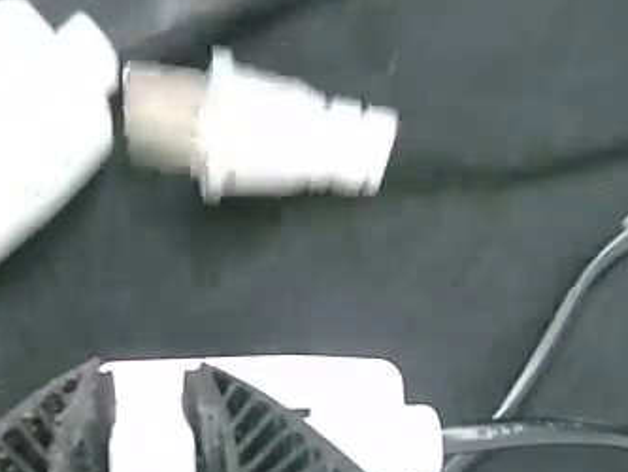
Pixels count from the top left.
From this vantage point, how far off is the spot at pixel column 100, row 423, in metres? Answer: 0.119
Estimate depth: the spot at pixel column 602, row 134. Use metres. Answer: 0.195
What's the distance from my viewpoint to the spot at pixel column 615, row 287, in metres? Answer: 0.190
Tell me the distance from the viewpoint to the spot at pixel column 315, row 68. Use metres. Answer: 0.183
